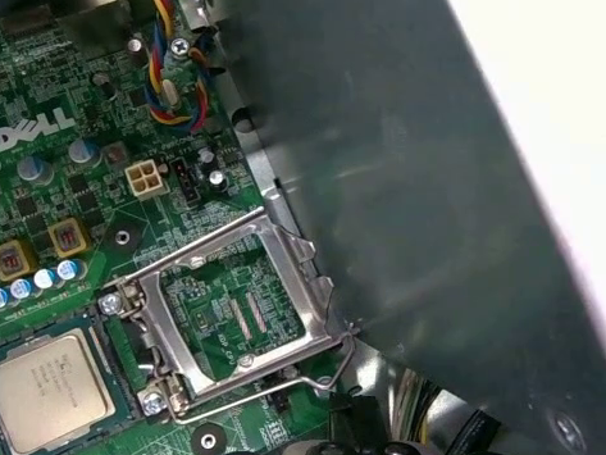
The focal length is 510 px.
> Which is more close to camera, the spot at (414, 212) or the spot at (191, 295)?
The spot at (414, 212)
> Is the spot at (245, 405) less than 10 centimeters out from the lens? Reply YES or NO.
NO
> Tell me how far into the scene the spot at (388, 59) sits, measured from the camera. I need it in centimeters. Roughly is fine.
About 6 centimeters
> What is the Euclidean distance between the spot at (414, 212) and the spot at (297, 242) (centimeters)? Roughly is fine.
About 8 centimeters
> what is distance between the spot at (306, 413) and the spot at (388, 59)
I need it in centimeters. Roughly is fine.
About 15 centimeters
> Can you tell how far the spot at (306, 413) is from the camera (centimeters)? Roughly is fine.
About 18 centimeters
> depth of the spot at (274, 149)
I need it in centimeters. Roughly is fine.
About 17 centimeters
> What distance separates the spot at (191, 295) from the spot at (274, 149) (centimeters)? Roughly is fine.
About 6 centimeters
